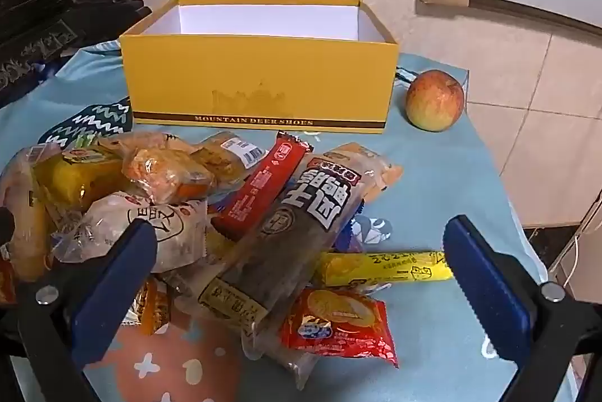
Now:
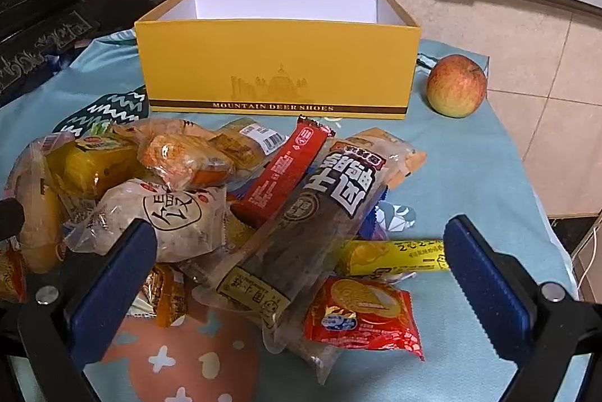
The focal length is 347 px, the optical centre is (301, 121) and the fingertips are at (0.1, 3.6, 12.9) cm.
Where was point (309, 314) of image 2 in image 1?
[286, 322]
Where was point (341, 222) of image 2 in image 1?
[316, 235]
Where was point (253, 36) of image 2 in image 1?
[235, 51]
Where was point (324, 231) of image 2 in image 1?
[301, 243]
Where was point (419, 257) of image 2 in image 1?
[393, 269]
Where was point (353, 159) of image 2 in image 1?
[329, 175]
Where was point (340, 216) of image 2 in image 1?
[316, 229]
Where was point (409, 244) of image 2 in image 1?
[383, 256]
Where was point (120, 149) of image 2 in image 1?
[105, 162]
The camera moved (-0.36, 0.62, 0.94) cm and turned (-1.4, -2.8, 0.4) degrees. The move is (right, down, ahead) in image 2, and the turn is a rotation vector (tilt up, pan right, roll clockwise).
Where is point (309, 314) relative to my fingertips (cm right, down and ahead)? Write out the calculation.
Match in image 1: (286, 322)
Lens distortion: too large to triangulate
Estimated depth ≈ 17.3 cm
Right of the camera ≈ 0.4 cm
Down from the camera ≈ 10.8 cm
From the fingertips = (right, down, depth) − fingertips = (0.4, 10.8, 17.3) − (0.1, 3.6, 12.9) = (0.3, 7.2, 4.4) cm
Between the fingers? no
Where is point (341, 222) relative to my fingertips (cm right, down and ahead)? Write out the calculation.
Match in image 1: (316, 235)
Lens distortion: small
Corrected for the turn = (316, 235) rotated by (1.4, 2.8, -0.4) degrees = (334, 226)
Parallax in x = 334 − 341 = -7 px, too small to triangulate
Estimated depth ≈ 21.1 cm
Right of the camera ≈ 2.5 cm
Down from the camera ≈ 6.3 cm
From the fingertips = (right, down, depth) − fingertips = (2.5, 6.3, 21.1) − (0.1, 3.6, 12.9) = (2.4, 2.7, 8.2) cm
Between the fingers? no
